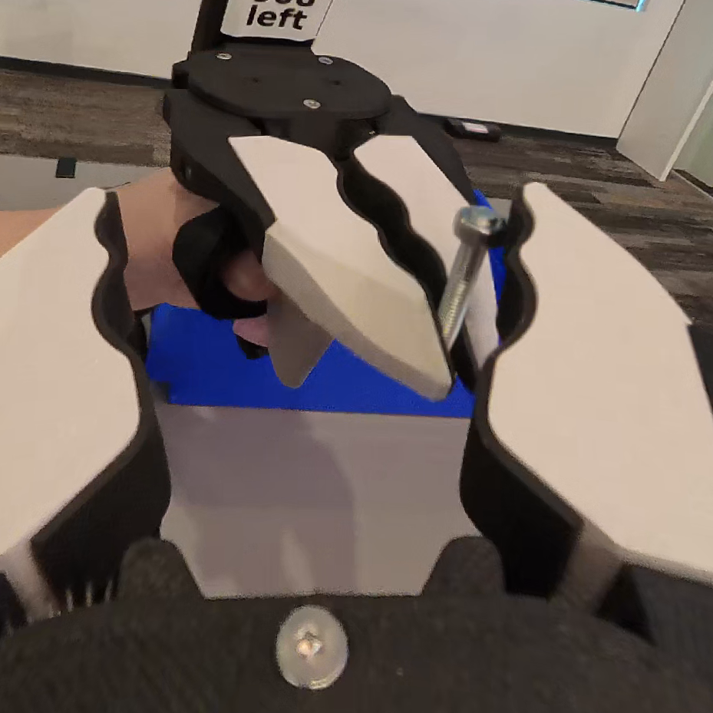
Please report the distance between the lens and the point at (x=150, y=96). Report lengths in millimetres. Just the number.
2537
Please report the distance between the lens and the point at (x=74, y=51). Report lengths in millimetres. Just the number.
2436
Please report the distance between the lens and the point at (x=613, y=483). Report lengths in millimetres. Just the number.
74
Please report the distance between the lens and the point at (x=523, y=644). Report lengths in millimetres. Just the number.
58
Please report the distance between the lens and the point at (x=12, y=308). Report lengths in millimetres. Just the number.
89
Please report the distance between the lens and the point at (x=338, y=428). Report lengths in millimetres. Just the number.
475
